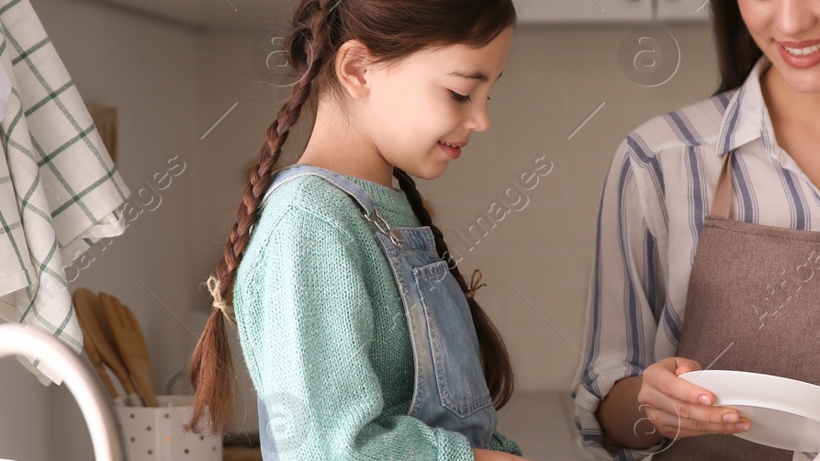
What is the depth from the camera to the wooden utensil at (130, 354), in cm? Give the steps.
Opposite edges: (106, 293), (158, 406)
True size across the view ~ 15.1 cm
Size in the image = sqrt((158 - 106)**2 + (406 - 293)**2) = 124 px
Focal length ~ 1200 px
Distance = focal length * true size / size in the image = 1200 * 15.1 / 124 = 146.1 cm
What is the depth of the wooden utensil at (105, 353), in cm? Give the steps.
Opposite edges: (80, 288), (129, 404)
True size across the view ~ 15.1 cm
Size in the image = sqrt((129 - 80)**2 + (404 - 288)**2) = 126 px
Distance = focal length * true size / size in the image = 1200 * 15.1 / 126 = 143.8 cm
